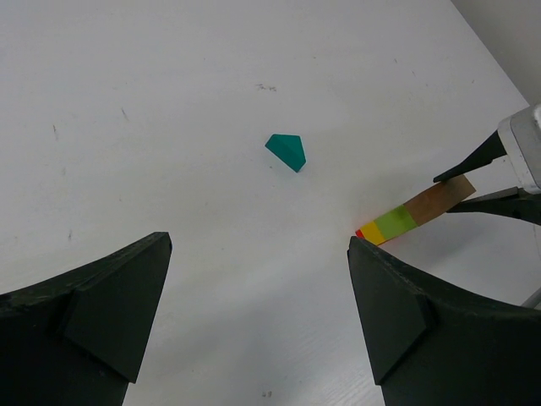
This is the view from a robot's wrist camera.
In the image, should the teal peaked block seen at 286,147 move up or down to reach the lime-green block seen at 397,222?
Answer: down
To sit in the horizontal centre of the image, should the lime-green block seen at 397,222 move right or left?
Answer: left
left or right: which way does the teal peaked block seen at 286,147 go to reach the lime-green block seen at 397,222?
Answer: right
